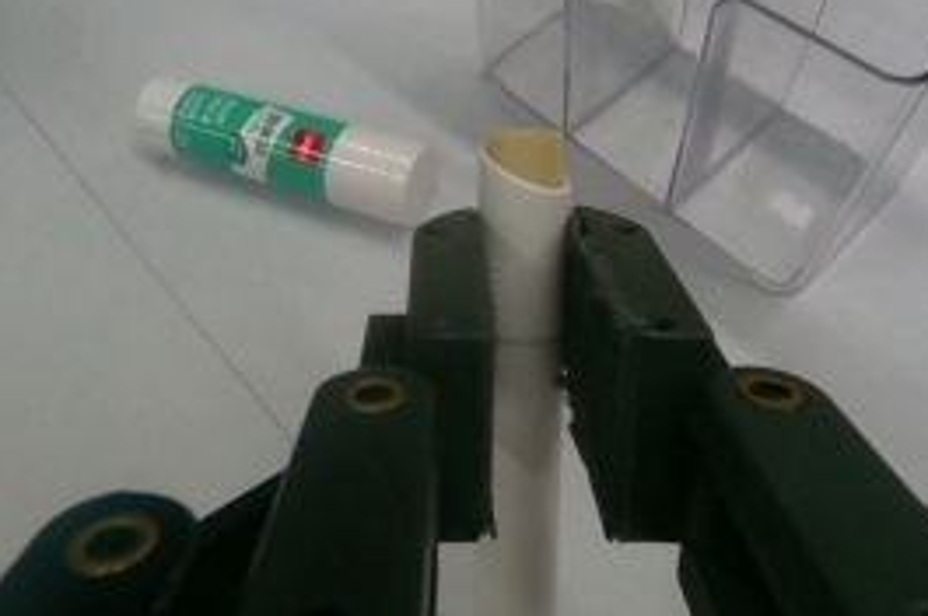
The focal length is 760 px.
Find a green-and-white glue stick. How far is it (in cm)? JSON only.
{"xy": [348, 166], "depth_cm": 21.9}
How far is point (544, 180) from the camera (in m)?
0.099
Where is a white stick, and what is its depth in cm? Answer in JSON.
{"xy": [523, 169], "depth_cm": 10.1}
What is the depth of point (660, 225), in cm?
22.6
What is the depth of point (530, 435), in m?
0.096
